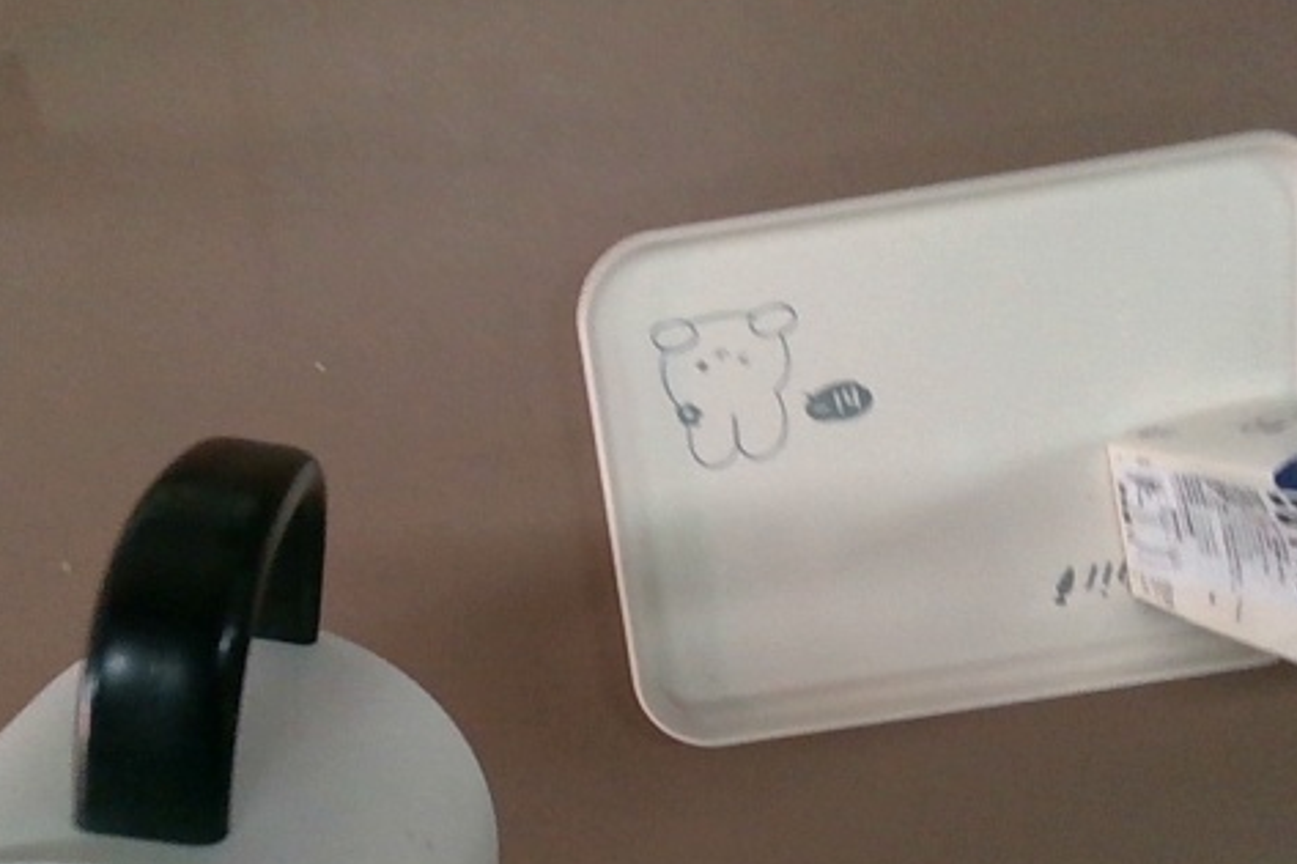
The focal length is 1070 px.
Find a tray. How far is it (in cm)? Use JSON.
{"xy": [859, 404], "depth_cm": 44.6}
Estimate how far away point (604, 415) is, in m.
0.447
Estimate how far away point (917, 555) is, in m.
0.460
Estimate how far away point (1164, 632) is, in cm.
46.7
